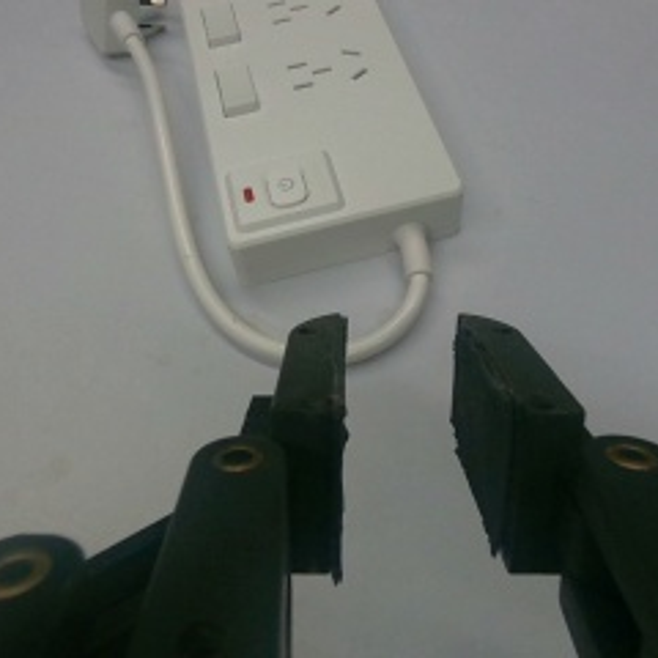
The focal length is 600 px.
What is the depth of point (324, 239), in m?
0.21
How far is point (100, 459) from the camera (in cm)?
19.4
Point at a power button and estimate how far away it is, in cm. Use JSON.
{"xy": [286, 176], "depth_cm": 21.3}
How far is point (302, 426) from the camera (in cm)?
7.7
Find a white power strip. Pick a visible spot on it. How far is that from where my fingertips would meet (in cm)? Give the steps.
Where the fingertips would meet: at (394, 363), depth ≈ 11.2 cm
White power strip: at (330, 157), depth ≈ 21.9 cm
Forward = object depth - fingertip depth = 21.9 - 11.2 = 10.7 cm
Right of the fingertips ≈ -1.5 cm
Down from the fingertips ≈ -6.9 cm
Distance = √(forward² + right² + down²) = √(10.7² + (-1.5)² + (-6.9)²) = 12.8 cm
